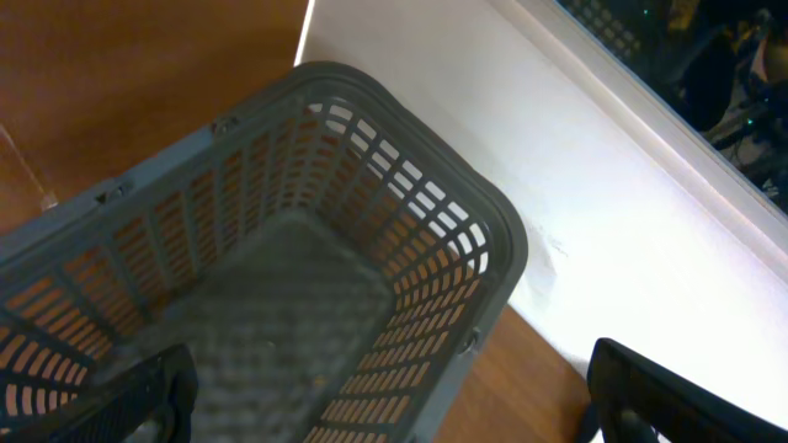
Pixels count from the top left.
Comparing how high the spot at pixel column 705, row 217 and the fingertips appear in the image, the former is higher.
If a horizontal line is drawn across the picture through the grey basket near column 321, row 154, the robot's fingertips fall below it.
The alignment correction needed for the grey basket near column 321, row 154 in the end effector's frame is 9 centimetres to the left and 7 centimetres down.
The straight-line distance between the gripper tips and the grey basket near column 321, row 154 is 44 centimetres.
